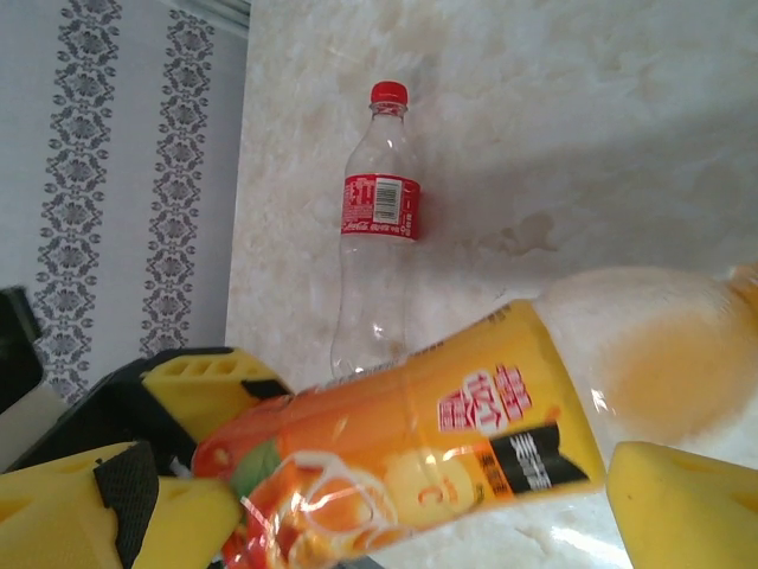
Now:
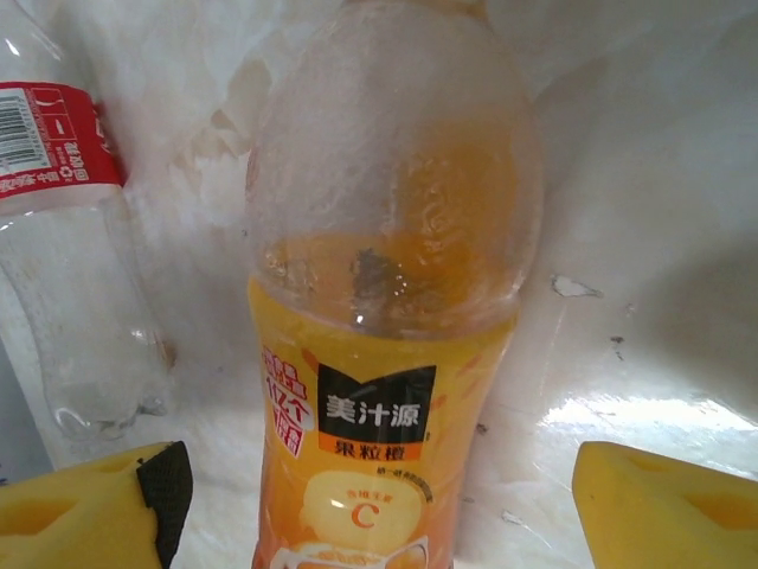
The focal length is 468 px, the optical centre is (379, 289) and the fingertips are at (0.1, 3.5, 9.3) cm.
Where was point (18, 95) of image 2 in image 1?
[399, 184]
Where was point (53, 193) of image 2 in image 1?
[393, 238]
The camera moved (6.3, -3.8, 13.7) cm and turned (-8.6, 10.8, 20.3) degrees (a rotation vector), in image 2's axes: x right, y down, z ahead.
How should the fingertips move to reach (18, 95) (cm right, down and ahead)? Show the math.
Same point in image 1: (399, 184)
Lens distortion: small
Without the rotation = (399, 184) rotated by (8.6, -10.8, -20.3) degrees = (257, 121)
Shift in x = 257 - 18 = 239 px
Pixels from centre = 257 - 379 = -122 px
Depth = (focal length * move right - pixels from centre * move ahead) / shift = (468 * 6.3 - (-122) * 13.7) / 239 = (2948.4 - (-1671.4)) / 239 = 4619.8 / 239 = 19.3 cm
Right of the camera: about -15.1 cm
Down from the camera: about -8.1 cm
From the fingertips = (right, down, depth) - fingertips = (-15.1, -8.1, 19.3) - (0.1, 3.5, 9.3) = (-15.2, -11.6, 10.0) cm
Between the fingers? no
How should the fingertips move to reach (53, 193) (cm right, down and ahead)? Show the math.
Same point in image 1: (393, 238)
Lens distortion: small
Without the rotation = (393, 238) rotated by (8.6, -10.8, -20.3) degrees = (273, 179)
Shift in x = 273 - 53 = 220 px
Pixels from centre = 273 - 379 = -106 px
Depth = (focal length * move right - pixels from centre * move ahead) / shift = (468 * 6.3 - (-106) * 13.7) / 220 = (2948.4 - (-1452.2)) / 220 = 4400.6 / 220 = 20.0 cm
Right of the camera: about -14.1 cm
Down from the camera: about -4.2 cm
From the fingertips = (right, down, depth) - fingertips = (-14.1, -4.2, 20.0) - (0.1, 3.5, 9.3) = (-14.2, -7.7, 10.7) cm
Between the fingers? no
